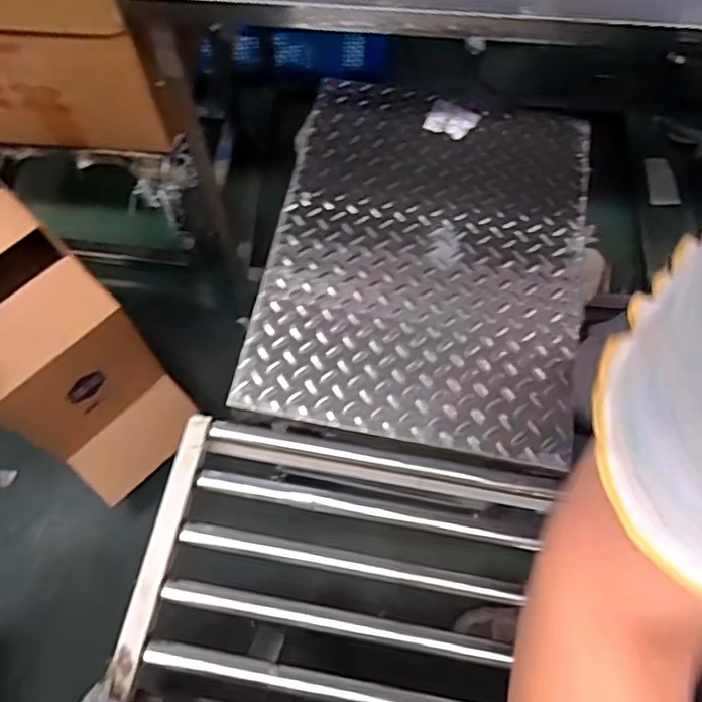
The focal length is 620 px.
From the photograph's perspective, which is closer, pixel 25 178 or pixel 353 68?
pixel 25 178

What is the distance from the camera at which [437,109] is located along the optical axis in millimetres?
1169

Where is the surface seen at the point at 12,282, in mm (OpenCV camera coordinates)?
(-563, -113, 1032)

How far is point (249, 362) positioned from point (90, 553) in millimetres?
711

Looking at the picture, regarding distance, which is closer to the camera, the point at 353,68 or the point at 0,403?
the point at 0,403

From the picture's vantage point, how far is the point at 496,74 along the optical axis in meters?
1.854

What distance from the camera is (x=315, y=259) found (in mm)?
1024

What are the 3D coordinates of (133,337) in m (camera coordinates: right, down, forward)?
(-0.403, -0.025, 1.151)

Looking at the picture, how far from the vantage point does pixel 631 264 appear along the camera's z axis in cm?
162.7

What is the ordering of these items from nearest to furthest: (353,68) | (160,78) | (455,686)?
(455,686), (160,78), (353,68)

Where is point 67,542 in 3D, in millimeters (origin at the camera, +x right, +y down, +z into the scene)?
(-612, 412, 1343)

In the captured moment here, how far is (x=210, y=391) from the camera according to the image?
1.698 m

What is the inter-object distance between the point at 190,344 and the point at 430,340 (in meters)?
0.884

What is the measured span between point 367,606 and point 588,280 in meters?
0.620

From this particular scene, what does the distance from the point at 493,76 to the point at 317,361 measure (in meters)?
1.329

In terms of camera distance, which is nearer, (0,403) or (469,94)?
(0,403)

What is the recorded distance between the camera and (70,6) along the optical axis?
0.864 meters

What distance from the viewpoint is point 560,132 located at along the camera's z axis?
1161mm

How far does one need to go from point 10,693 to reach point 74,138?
1.074m

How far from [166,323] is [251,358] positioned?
777 millimetres

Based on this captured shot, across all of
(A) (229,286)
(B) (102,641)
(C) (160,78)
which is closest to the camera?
(C) (160,78)

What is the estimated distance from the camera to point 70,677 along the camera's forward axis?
125.9 centimetres

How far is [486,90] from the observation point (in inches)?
74.85
